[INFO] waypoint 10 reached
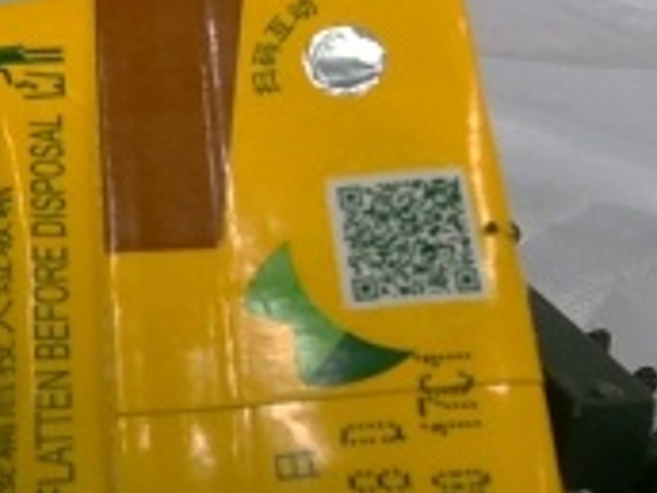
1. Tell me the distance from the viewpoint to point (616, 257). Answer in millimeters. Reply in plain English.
Point (616, 257) sits about 168 millimetres away.
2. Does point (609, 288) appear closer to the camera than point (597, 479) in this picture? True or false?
False
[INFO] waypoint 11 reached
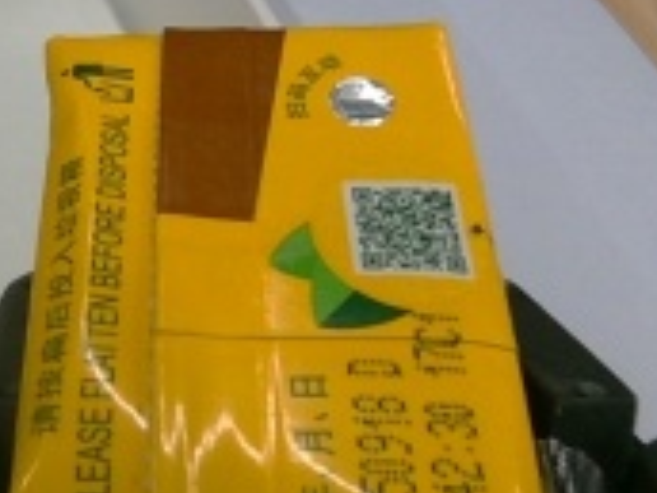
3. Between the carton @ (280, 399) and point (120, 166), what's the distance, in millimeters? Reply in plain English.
They're about 30 millimetres apart.
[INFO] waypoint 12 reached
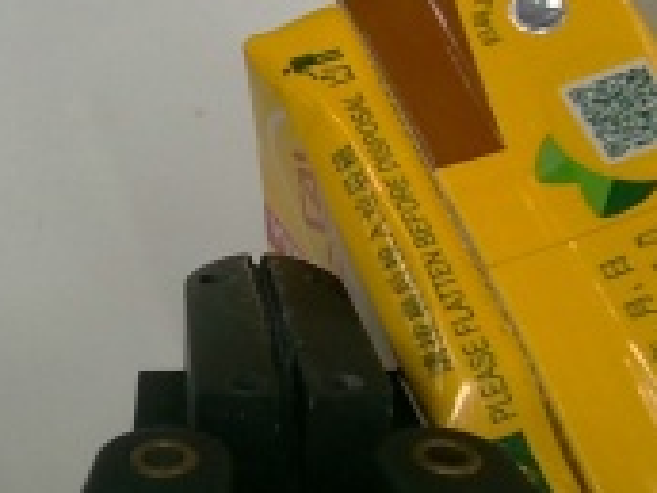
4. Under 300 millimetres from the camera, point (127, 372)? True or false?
True
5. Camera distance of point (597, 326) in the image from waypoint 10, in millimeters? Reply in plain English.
164 millimetres.
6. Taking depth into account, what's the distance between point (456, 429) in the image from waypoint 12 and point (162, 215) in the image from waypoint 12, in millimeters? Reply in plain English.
About 136 millimetres.
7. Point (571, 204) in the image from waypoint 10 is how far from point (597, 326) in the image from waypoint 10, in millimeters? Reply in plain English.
I get 24 millimetres.
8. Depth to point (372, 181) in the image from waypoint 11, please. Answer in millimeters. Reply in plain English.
About 86 millimetres.
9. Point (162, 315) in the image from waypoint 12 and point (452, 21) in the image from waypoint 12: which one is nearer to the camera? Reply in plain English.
Should be point (452, 21) in the image from waypoint 12.
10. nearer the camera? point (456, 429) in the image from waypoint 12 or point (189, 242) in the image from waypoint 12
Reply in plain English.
Pretty sure it's point (456, 429) in the image from waypoint 12.
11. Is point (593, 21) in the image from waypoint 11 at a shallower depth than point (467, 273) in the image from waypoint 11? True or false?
False
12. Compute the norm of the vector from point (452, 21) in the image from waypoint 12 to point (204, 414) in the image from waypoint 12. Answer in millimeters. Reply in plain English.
Around 49 millimetres.
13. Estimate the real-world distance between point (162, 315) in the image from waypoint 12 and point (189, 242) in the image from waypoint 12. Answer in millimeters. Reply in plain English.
Roughly 19 millimetres.
